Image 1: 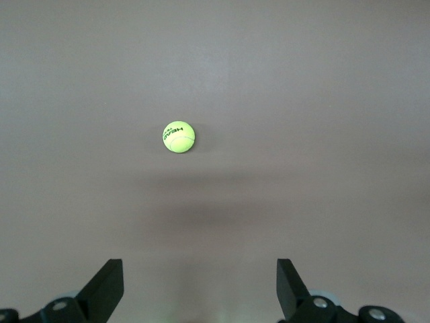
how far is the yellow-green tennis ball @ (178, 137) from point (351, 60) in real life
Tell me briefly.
About 40.4 cm.
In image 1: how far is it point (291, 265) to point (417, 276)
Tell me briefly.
72.3 cm
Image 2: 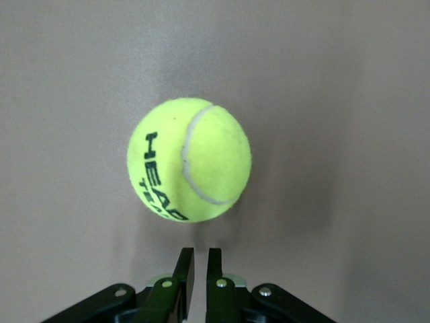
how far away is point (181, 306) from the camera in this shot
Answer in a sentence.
That's 12.5 cm.
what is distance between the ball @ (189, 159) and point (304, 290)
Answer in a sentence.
The distance is about 13.9 cm.
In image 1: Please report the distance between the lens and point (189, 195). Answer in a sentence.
It's roughly 60.8 cm from the lens.
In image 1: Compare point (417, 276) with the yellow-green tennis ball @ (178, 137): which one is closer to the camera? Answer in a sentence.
I'd say the yellow-green tennis ball @ (178, 137).
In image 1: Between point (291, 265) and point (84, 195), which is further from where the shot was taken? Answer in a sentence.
It would be point (84, 195).
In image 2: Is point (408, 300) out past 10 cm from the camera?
Yes
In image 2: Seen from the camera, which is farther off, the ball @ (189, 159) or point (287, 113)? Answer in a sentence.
Point (287, 113) sits farther back.
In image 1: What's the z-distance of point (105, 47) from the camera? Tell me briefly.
54.5 cm or so.
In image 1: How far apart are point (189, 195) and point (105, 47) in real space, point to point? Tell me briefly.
About 36.7 cm.
